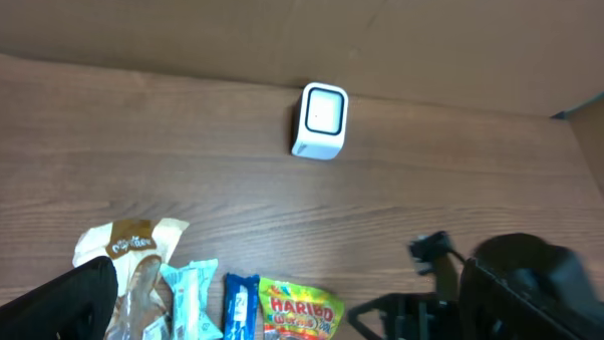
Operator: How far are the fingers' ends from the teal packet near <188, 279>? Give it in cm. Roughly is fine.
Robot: 41 cm
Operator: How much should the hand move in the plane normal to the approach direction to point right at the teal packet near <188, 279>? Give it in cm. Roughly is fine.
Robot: left 14 cm, then down 28 cm
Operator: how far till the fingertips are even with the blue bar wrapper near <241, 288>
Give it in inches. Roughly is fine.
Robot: 11 in
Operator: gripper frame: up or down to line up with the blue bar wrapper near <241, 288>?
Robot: down
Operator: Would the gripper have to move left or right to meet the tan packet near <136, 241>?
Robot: left
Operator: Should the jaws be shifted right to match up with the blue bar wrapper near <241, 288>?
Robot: no
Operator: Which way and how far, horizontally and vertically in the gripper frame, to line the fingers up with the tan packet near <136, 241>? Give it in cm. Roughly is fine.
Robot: left 20 cm, then down 22 cm
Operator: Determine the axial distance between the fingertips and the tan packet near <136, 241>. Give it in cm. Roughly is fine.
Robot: 28 cm
